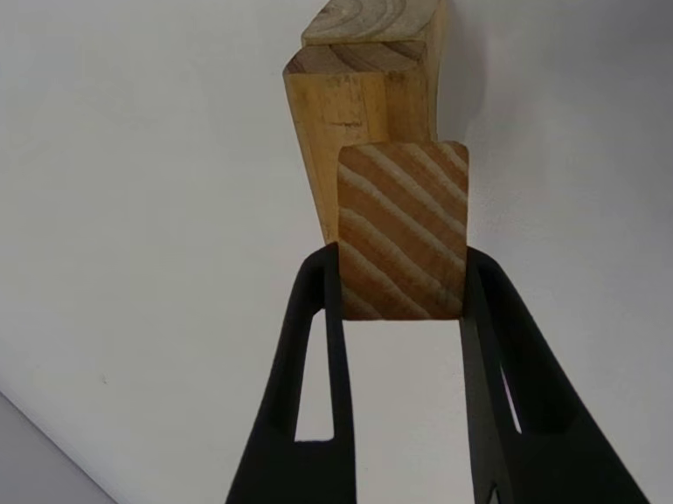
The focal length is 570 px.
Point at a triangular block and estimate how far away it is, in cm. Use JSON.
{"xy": [401, 228], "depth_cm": 10.7}
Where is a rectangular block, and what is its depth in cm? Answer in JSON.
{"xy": [341, 113], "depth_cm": 12.1}
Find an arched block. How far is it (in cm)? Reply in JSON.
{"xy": [376, 18], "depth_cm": 13.0}
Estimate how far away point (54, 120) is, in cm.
21.8
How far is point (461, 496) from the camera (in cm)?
34.8
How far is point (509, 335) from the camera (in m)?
0.104
